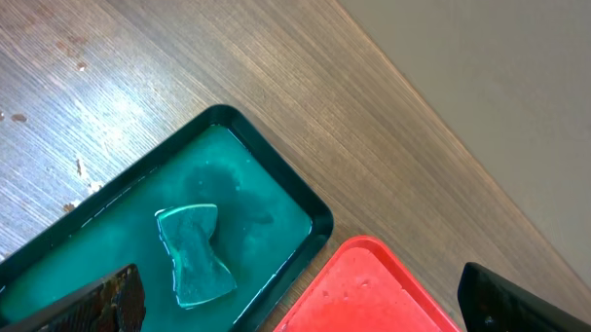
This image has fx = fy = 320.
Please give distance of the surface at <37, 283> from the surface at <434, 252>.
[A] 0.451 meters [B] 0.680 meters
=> [A] 0.451 meters
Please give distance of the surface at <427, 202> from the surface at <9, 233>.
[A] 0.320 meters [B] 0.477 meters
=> [B] 0.477 meters
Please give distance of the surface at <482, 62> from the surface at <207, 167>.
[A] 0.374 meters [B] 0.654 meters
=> [A] 0.374 meters
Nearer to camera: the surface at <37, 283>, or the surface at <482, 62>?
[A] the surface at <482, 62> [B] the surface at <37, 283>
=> [B] the surface at <37, 283>
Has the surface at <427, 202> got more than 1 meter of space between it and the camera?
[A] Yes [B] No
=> [B] No
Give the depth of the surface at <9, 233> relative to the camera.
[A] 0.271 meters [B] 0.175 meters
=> [A] 0.271 meters
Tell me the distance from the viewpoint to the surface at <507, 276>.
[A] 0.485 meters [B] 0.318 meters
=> [A] 0.485 meters
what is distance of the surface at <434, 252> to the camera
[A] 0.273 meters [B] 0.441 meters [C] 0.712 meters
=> [B] 0.441 meters
